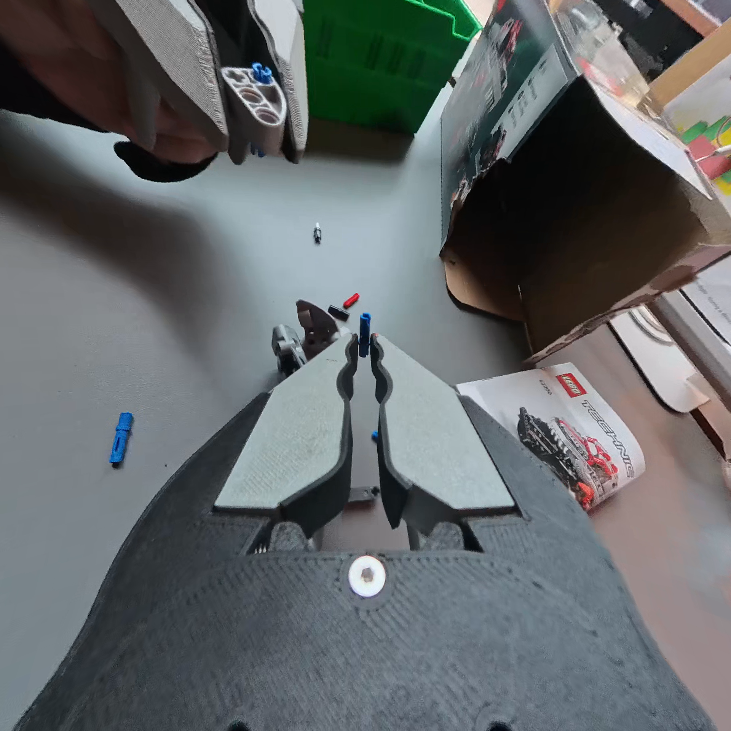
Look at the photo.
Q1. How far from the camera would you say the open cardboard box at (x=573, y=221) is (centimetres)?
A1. Approximately 26.3 centimetres

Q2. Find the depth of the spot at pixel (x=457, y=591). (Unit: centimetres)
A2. Approximately 4.8 centimetres

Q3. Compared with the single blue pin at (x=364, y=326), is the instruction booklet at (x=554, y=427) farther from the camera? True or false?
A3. True

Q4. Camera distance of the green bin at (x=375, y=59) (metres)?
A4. Approximately 0.279 metres

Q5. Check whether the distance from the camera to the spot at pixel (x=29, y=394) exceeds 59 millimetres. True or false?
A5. True

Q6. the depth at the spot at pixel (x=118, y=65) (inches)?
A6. Approximately 5.3 inches

